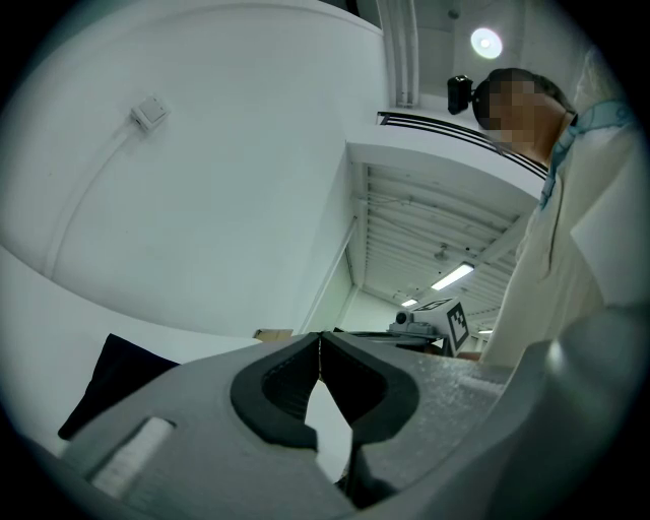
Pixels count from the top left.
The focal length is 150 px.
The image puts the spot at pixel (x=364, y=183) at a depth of one hundred sixty-seven centimetres.
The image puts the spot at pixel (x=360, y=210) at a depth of two hundred nine centimetres.
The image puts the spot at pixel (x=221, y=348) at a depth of forty-six centimetres.
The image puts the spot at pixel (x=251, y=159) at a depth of fifty-six centimetres.
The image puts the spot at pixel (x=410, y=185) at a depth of one hundred fifty-six centimetres.
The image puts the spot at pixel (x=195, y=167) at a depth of thirty-eight centimetres.
